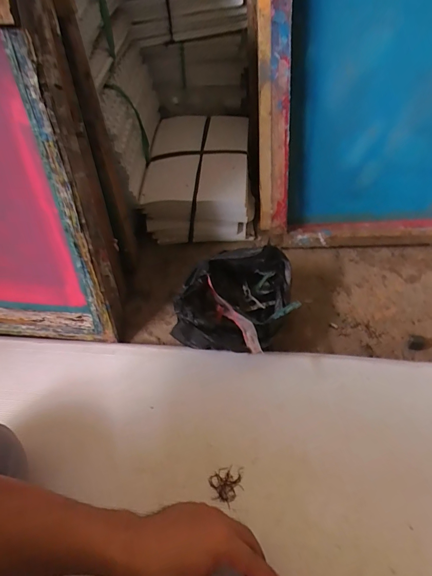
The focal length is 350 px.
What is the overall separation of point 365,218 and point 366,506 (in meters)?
0.449

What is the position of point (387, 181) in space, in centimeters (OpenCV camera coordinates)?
(29.0, -18.0, 59.0)

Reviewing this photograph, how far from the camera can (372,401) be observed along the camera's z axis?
0.460 meters

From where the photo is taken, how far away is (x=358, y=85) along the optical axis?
500mm

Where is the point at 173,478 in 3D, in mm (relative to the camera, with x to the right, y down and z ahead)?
(-53, 237, 435)

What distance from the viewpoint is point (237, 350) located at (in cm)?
51.6

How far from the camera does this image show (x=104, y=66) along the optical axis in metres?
0.546

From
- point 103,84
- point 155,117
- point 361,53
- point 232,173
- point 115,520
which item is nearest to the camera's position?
point 115,520

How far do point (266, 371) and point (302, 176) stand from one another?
0.321 meters

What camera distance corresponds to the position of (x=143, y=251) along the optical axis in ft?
2.211

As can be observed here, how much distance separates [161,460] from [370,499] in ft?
0.834

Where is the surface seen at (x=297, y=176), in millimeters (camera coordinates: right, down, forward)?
(134, -182, 571)

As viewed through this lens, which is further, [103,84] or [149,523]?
[103,84]

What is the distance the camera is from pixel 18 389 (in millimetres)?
524

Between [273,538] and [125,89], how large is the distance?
68.0 cm

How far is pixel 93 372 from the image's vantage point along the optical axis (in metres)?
0.526

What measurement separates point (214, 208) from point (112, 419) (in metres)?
0.378

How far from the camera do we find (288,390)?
1.582 ft

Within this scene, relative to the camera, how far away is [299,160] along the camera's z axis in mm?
555

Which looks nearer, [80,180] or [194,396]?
[80,180]

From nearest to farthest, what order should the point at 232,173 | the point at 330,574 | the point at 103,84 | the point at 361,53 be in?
the point at 330,574, the point at 361,53, the point at 103,84, the point at 232,173

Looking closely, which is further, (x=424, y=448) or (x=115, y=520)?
(x=424, y=448)

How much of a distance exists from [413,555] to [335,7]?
65.0 centimetres
